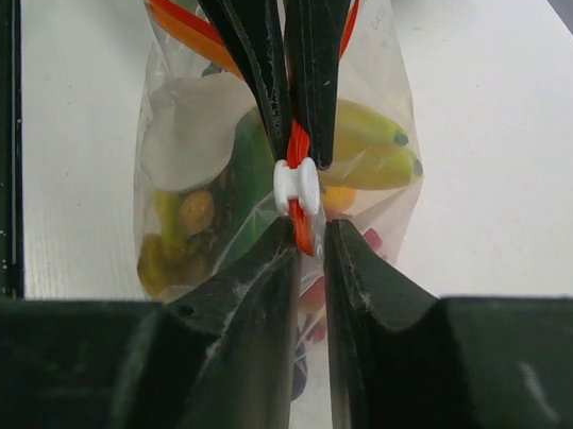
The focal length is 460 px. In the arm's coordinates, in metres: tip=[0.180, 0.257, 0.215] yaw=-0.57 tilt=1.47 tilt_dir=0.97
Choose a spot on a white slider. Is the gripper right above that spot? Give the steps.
White slider: pixel (298, 185)
Going straight down, the gripper lands at: (234, 361)
Offset right in the image ~ -0.010 m, after correcting for the viewing angle (in raw pixels, the point is right of the landing spot)
Offset up in the image ~ -0.001 m
Image right, in the arm's axes = (cos(yaw), sin(yaw)) = (cos(-0.57), sin(-0.57)) = (0.842, -0.540)
Image up, in the arm's axes = (-sin(yaw), cos(yaw)) = (0.540, 0.842)
Move = offset right * image right + offset up * image up = -0.010 * (0.842, -0.540) + (-0.001) * (0.540, 0.842) = (-0.009, 0.005) m
Goal = tip + move = (0.180, 0.257) + (-0.009, 0.005) = (0.171, 0.262) m
Distance to move = sqrt((-0.009)**2 + 0.005**2) = 0.010 m
Lined up (within 0.02 m)? 0.010 < 0.02, so yes
